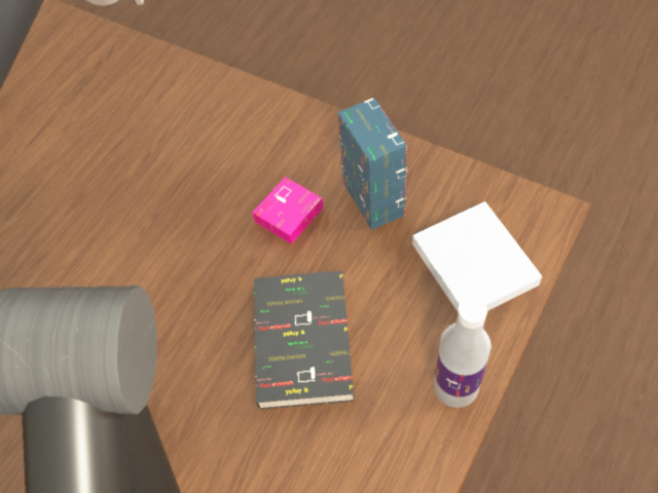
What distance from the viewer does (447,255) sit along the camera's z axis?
1.098 m

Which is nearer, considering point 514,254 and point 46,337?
point 46,337

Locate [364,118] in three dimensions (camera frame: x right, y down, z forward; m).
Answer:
(0.049, -0.178, 1.052)

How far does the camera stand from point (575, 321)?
1876 millimetres

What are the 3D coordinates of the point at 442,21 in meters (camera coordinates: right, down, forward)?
(0.369, -0.732, 2.455)

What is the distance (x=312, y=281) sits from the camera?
3.574 feet

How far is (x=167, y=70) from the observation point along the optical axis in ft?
4.480

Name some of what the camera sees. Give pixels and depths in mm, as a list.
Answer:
- box [373, 162]: 1020 mm
- book [301, 340]: 1042 mm
- bottle [463, 355]: 877 mm

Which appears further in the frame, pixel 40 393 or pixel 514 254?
pixel 514 254

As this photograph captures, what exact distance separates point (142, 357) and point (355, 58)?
2.046m

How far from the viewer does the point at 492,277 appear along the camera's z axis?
107.4 centimetres

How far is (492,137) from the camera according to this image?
219.4cm

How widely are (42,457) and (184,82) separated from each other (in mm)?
1008

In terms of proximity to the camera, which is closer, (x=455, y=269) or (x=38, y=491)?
(x=38, y=491)

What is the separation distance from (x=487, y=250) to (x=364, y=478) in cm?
36.9

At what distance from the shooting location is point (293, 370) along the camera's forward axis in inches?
40.17

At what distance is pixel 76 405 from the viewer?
1.427ft

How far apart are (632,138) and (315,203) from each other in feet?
4.463
